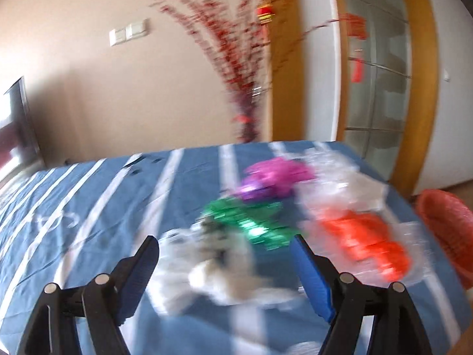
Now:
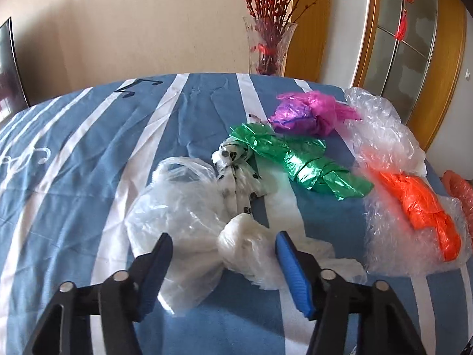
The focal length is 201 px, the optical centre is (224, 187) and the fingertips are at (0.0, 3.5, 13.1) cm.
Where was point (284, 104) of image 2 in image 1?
[248, 178]
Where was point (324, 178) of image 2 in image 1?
[269, 234]
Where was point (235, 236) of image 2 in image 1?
[199, 274]
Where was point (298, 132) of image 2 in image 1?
[258, 200]
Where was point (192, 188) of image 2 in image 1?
[182, 246]
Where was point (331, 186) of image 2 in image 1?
[273, 239]
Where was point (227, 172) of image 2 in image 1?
[204, 236]
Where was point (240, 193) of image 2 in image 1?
[211, 249]
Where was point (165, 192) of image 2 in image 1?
[166, 249]
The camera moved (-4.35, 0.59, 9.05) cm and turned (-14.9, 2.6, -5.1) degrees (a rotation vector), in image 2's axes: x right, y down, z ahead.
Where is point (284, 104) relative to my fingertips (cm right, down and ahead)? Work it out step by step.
In image 1: (248, 178)
Lens distortion: too large to triangulate
Depth ~ 20.9 cm
Right of the camera ~ 6.8 cm
Down from the camera ~ -9.6 cm
From the fingertips = (right, down, depth) - fingertips = (6.8, -9.6, 20.9) - (0.0, 3.5, 13.1) = (6.8, -13.1, 7.8) cm
Between the fingers? no
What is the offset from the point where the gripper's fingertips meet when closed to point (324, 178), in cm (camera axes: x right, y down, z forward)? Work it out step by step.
In image 1: (269, 234)
Lens distortion: too large to triangulate
Depth ~ 15.1 cm
Right of the camera ~ 8.2 cm
Down from the camera ~ -0.8 cm
From the fingertips = (right, down, depth) - fingertips = (8.2, -0.8, 15.1) - (0.0, 3.5, 13.1) = (8.2, -4.3, 2.0) cm
Between the fingers? no
